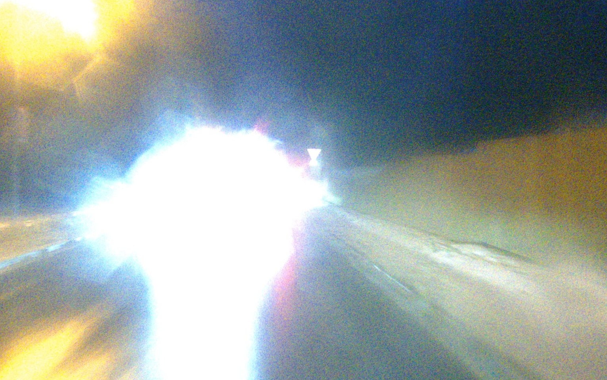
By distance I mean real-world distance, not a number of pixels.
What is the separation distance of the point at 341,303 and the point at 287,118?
32495mm

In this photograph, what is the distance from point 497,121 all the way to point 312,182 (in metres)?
14.6

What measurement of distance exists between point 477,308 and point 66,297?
513 cm

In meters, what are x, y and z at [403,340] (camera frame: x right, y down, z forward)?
(0.99, 1.42, 6.41)

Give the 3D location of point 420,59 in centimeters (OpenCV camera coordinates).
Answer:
(794, -848, 4410)

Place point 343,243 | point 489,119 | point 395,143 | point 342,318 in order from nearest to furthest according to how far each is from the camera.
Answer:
point 342,318 < point 343,243 < point 395,143 < point 489,119

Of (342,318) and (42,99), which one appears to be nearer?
(342,318)

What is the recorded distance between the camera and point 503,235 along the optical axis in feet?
41.0

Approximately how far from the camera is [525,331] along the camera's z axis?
6.49 meters

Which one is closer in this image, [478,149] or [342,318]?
[342,318]

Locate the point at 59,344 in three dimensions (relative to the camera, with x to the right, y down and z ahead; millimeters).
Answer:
(-2278, 1374, 5933)

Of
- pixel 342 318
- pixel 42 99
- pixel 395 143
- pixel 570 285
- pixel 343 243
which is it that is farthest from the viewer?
pixel 42 99

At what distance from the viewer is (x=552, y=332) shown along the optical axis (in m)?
6.45

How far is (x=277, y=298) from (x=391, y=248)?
6.15m

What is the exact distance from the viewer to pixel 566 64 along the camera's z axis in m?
38.6

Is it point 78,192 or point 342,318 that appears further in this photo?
point 78,192

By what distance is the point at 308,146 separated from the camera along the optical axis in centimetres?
4042

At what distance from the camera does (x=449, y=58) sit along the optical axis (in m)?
45.2

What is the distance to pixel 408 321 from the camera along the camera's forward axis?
286 inches

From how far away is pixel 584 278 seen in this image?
878cm

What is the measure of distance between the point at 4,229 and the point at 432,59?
36336 mm

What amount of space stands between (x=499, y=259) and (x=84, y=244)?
31.1 ft

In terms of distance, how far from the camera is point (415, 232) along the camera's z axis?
17011mm
